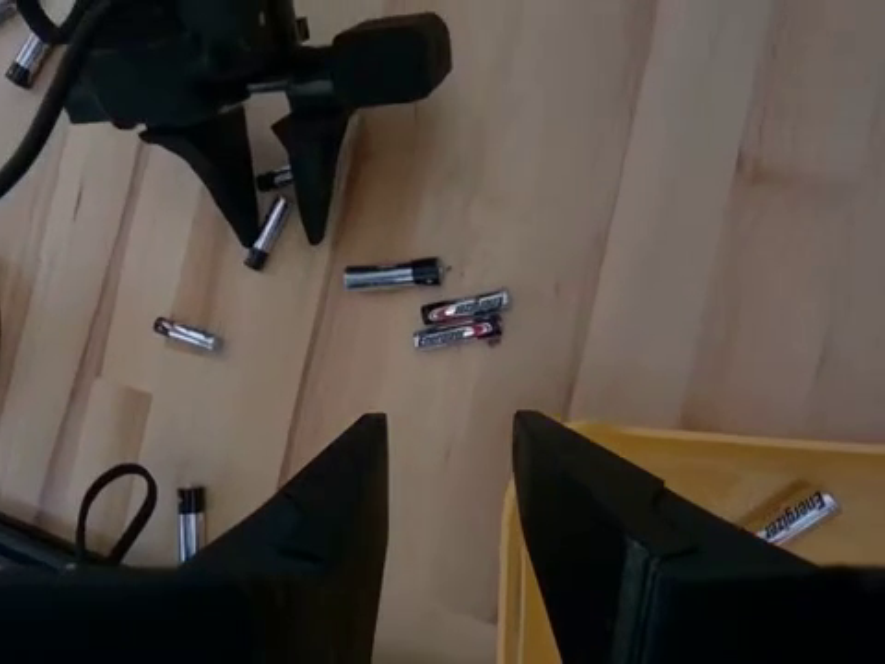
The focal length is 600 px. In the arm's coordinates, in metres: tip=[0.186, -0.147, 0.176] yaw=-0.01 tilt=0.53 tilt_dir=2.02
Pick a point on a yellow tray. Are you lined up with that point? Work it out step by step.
Yellow tray: pixel (753, 482)
Where the gripper would land: (508, 420)
Gap right in the image ~ 0.101 m
Gap up in the image ~ -0.027 m
Image right, in the arm's axes = (cos(yaw), sin(yaw)) = (cos(-0.01), sin(-0.01)) = (1.000, -0.010)
Image up, in the arm's axes = (-sin(yaw), cos(yaw)) = (0.010, 1.000)
Move = gap right * image right + gap up * image up = 0.101 * (1.000, -0.010) + (-0.027) * (0.010, 1.000) = (0.101, -0.028) m
Goal = tip + move = (0.186, -0.147) + (0.101, -0.028) = (0.287, -0.175) m
Length of the move = sqrt(0.101**2 + (-0.028)**2) = 0.105 m
Lined up (within 0.02 m)? 0.105 >= 0.02, so no
